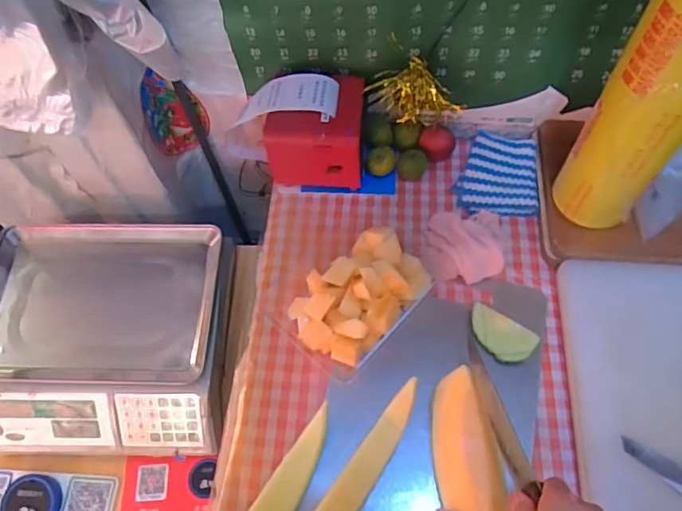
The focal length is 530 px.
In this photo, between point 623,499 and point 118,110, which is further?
point 118,110

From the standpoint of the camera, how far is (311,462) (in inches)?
22.76

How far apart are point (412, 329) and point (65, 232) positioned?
52.1 centimetres

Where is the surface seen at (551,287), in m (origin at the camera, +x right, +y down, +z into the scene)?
(0.269, 0.041, 0.676)

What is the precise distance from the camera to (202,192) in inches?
36.89

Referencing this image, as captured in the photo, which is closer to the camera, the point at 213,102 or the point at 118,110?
the point at 118,110

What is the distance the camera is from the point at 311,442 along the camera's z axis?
58.0cm

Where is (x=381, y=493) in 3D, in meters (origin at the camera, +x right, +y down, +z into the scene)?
(0.043, 0.256, 0.567)

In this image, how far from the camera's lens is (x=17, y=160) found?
731 millimetres

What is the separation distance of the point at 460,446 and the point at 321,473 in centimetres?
15.6

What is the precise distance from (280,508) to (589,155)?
510mm

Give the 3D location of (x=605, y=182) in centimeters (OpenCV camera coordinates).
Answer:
(30.1, -8.3, 60.3)

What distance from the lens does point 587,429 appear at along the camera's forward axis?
57.5 centimetres

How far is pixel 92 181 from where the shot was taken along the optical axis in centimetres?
79.5

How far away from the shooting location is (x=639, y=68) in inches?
19.12

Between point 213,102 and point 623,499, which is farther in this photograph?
point 213,102

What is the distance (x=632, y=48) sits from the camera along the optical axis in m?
0.49

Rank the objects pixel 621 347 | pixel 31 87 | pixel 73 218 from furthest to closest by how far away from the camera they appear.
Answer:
pixel 73 218 → pixel 621 347 → pixel 31 87

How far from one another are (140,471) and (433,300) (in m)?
0.48

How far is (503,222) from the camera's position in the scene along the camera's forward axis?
720mm

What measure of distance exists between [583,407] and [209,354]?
468 mm

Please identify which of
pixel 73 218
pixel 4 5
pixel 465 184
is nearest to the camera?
pixel 4 5

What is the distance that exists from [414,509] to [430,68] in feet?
1.75
